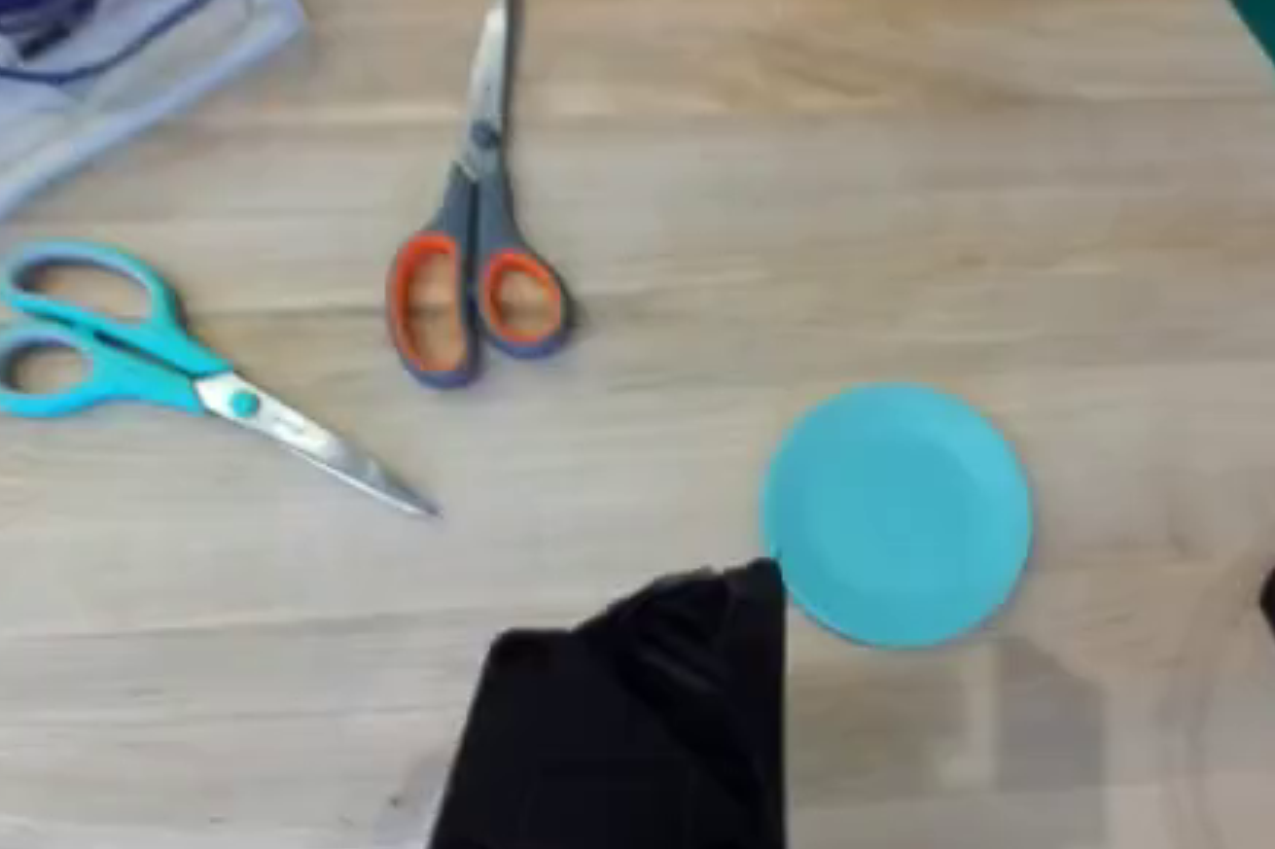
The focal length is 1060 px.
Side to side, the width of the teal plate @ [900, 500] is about 114 mm.
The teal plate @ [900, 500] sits 454 mm from the camera.
